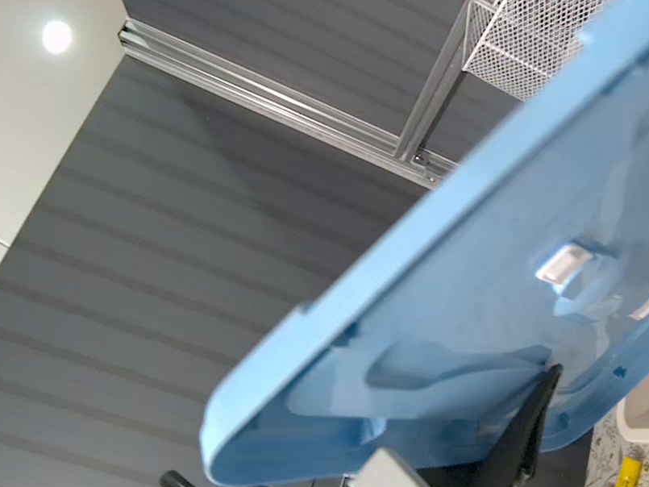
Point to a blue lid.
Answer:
(555,194)

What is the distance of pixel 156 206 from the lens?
92.2 cm

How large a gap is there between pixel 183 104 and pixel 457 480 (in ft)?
2.650

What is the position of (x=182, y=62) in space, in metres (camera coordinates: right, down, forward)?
(-0.211, -0.273, 0.964)

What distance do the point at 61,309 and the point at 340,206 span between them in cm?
41.4

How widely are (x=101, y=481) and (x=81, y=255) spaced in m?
0.294

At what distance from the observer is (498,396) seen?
0.293 meters

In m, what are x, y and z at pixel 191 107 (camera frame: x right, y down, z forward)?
(-0.199, -0.207, 0.969)

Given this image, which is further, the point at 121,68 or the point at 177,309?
the point at 121,68

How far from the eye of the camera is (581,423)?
376 millimetres

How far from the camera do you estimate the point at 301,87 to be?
92.9cm

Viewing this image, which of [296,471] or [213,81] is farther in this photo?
[213,81]

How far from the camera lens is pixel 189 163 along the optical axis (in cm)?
94.4

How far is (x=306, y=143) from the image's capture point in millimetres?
971

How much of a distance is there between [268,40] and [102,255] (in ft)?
1.243

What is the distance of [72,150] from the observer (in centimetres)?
93.3

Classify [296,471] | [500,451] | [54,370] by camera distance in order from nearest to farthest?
[296,471], [500,451], [54,370]

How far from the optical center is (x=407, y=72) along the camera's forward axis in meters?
0.772
